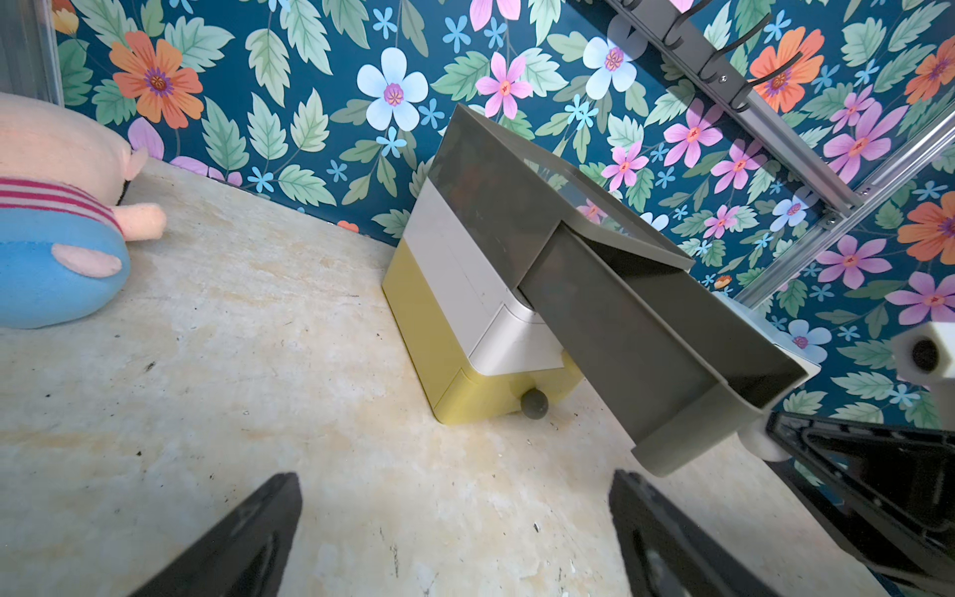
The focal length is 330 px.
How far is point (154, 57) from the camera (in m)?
0.372
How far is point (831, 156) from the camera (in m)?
0.593
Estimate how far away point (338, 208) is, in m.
0.503
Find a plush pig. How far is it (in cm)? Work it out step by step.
Pixel: (67, 162)
Endpoints: (82, 115), (82, 316)
Apparent span = 316 - 115 = 201 px
Actual span ≈ 14.6 cm
Depth = focal length × actual span / apparent span = 330 × 14.6 / 201 = 24.0 cm
